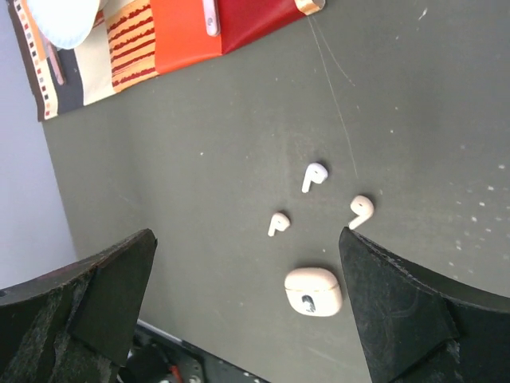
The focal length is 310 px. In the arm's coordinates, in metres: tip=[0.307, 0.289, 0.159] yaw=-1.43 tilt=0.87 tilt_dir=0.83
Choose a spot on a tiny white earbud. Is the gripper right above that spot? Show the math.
Tiny white earbud: pixel (280, 223)
Spot straight below the gripper: (350, 185)
Offset right in the picture ≈ -0.062 m
Offset up in the picture ≈ -0.043 m
Picture right, in the arm's axes = (cos(yaw), sin(yaw)) = (cos(-1.43), sin(-1.43)) = (0.140, -0.990)
Picture up, in the arm's axes = (-sin(yaw), cos(yaw)) = (0.990, 0.140)
Move = offset right · picture right + offset up · picture up = -0.062 · (0.140, -0.990) + (-0.043) · (0.990, 0.140) = (-0.051, 0.055) m
Goal = tip + move = (0.307, 0.289) + (-0.051, 0.055) = (0.256, 0.344) m
Length of the move = √((-0.051)² + 0.055²) = 0.075 m
Lined up (within 0.02 m)? 0.075 ≥ 0.02, so no
